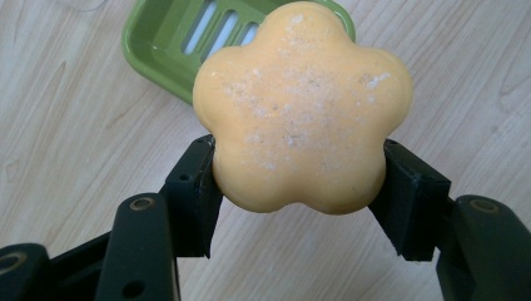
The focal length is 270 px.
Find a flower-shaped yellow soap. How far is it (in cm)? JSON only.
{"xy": [303, 94], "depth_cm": 6.8}
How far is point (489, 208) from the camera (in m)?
0.066
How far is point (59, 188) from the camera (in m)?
0.221
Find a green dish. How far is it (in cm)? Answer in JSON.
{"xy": [178, 30], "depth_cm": 17.7}
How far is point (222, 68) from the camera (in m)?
0.071
